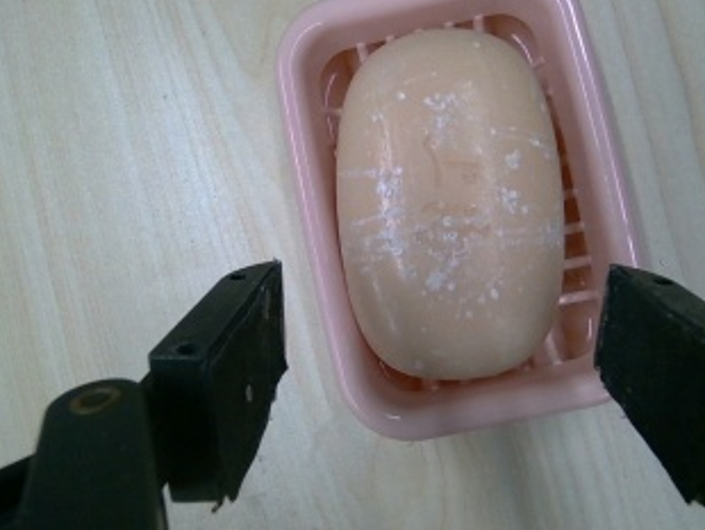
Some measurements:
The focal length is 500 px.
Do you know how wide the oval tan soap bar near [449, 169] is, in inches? Roughly 2.2 in.
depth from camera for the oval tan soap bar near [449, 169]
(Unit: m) Roughly 0.119 m.
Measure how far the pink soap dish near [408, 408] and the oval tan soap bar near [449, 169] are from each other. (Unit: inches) Roughly 2.5 in.
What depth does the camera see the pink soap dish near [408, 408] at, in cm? Roughly 13.0 cm.
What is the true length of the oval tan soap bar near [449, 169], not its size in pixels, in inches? Roughly 3.5 in.
